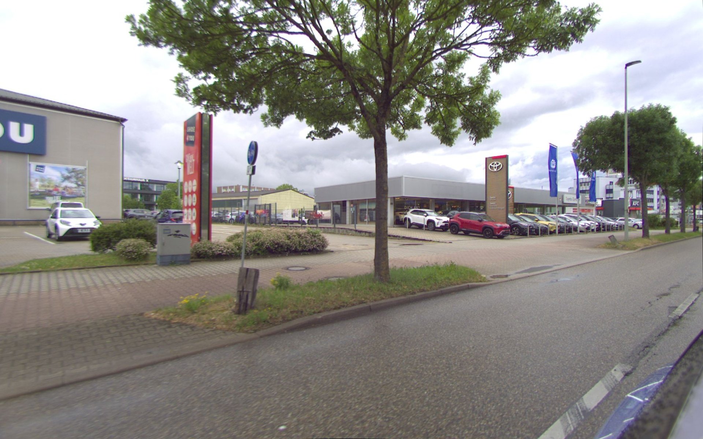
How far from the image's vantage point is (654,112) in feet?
72.7

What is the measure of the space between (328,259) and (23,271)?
7512 millimetres

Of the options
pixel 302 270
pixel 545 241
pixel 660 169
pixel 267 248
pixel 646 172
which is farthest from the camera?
pixel 660 169

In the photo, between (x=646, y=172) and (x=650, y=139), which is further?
(x=646, y=172)

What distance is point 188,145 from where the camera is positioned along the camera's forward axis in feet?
39.0

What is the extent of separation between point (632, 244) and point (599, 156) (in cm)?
736

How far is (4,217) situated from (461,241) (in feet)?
118

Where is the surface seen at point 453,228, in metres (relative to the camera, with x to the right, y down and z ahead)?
(7.44, 0.90, 25.32)

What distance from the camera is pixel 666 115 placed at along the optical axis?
2181cm

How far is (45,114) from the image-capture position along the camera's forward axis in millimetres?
31951

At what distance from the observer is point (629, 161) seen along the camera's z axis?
2342 centimetres

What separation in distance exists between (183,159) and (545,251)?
1460cm

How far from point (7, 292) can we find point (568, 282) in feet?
38.0

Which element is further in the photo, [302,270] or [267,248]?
[267,248]

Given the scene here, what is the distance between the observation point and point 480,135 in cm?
902

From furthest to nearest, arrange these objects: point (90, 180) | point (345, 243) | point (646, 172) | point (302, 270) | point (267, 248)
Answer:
point (90, 180), point (646, 172), point (345, 243), point (267, 248), point (302, 270)

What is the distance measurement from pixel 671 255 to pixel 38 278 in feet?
70.2

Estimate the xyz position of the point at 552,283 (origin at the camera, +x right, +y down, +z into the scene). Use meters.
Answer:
(4.85, 1.55, 8.58)

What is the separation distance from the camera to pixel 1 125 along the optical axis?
29.7 m

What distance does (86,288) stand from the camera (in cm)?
687

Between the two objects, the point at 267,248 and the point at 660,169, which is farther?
the point at 660,169

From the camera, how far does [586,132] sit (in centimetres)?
2458

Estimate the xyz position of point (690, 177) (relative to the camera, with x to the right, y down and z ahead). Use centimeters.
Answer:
(3187, -334, 3371)
